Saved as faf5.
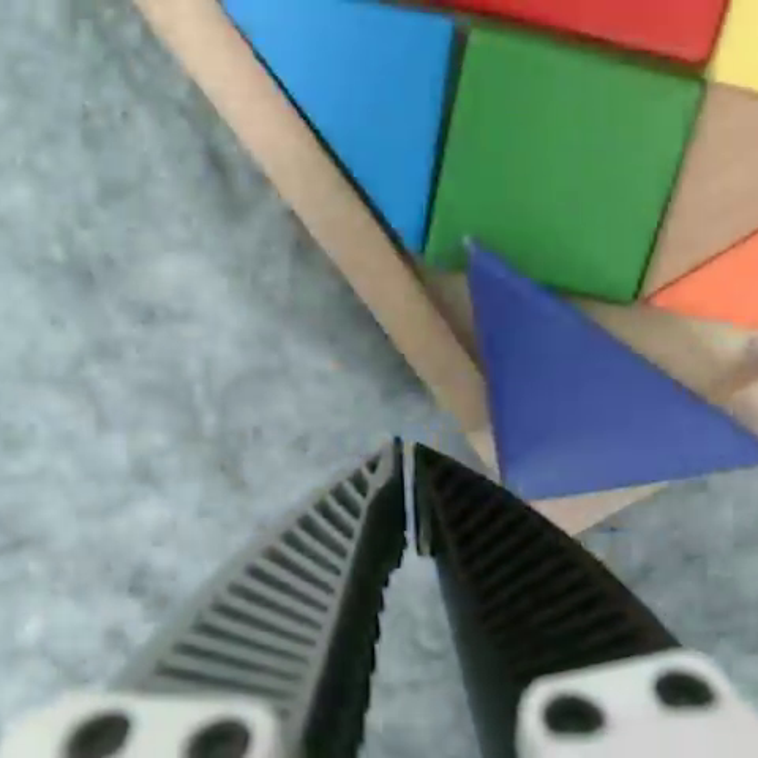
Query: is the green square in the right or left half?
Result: Right
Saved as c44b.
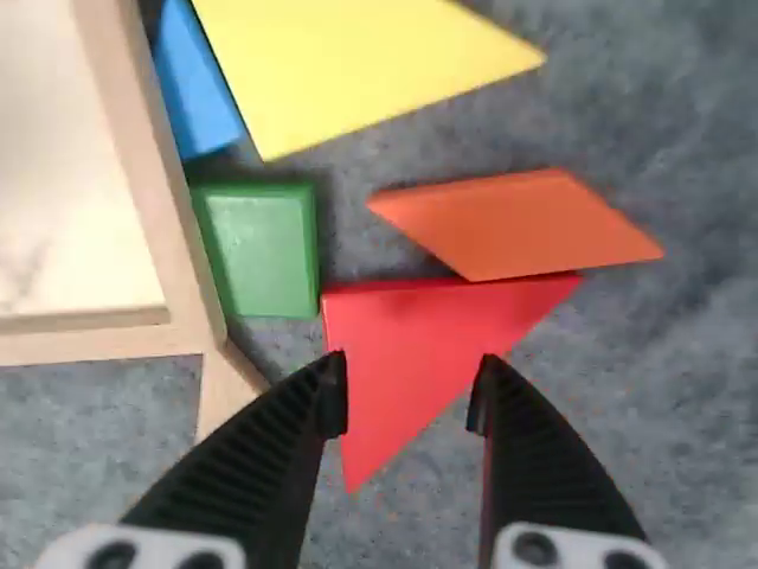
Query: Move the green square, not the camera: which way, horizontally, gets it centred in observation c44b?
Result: Right
